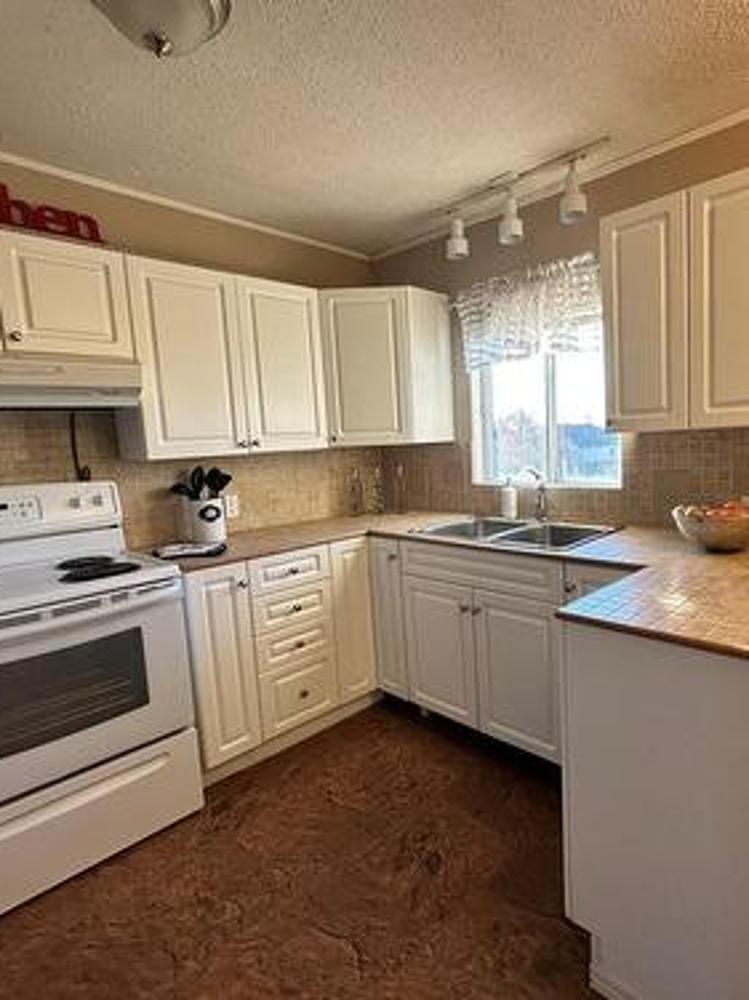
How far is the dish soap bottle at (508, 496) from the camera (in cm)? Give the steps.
Opposite edges: (508, 478), (508, 519)
Actual span ≈ 20.6 cm
Span in pixels = 519 - 478 = 41 px
Focal length ≈ 560 px
Distance from the camera = focal length × actual span / span in pixels = 560 × 20.6 / 41 = 281.4 cm
